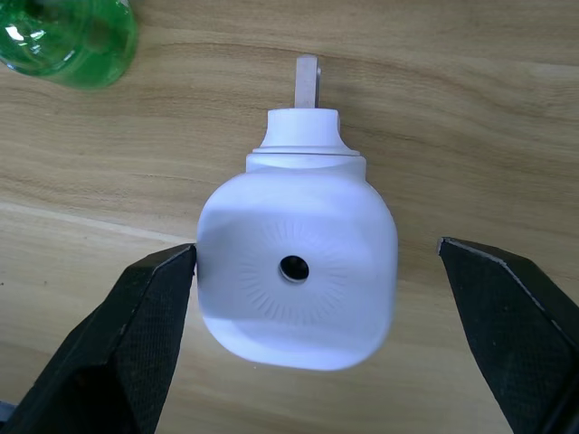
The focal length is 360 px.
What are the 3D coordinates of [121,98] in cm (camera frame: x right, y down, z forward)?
(-6.6, -4.5, 13.7)

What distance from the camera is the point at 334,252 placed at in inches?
3.53

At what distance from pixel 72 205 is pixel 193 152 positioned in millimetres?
60

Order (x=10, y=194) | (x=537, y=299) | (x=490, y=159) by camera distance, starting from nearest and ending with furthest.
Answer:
(x=537, y=299) → (x=490, y=159) → (x=10, y=194)

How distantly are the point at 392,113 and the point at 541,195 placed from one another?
0.058 m

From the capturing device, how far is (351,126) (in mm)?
124

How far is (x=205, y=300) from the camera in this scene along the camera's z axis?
0.324ft

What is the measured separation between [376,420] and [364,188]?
0.105m

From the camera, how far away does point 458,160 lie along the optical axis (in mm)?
120

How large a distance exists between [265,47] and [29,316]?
16.0 centimetres

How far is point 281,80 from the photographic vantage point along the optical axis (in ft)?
0.411

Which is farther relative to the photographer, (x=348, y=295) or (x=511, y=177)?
(x=511, y=177)

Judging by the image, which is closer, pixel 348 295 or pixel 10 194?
pixel 348 295

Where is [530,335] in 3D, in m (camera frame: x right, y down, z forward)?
(0.045, 0.023, 0.065)

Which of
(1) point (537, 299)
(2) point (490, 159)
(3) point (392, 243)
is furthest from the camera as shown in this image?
(2) point (490, 159)

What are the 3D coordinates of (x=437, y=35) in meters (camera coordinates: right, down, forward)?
(0.048, -0.058, 0.115)

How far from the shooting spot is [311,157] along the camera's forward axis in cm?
9.4

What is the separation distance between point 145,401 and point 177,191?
87 mm

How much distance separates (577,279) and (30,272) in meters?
0.222

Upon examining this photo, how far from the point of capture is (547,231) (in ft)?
0.393

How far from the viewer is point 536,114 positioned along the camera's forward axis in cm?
11.4

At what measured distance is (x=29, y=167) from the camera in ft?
0.490

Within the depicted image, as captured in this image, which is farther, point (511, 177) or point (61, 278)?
point (61, 278)
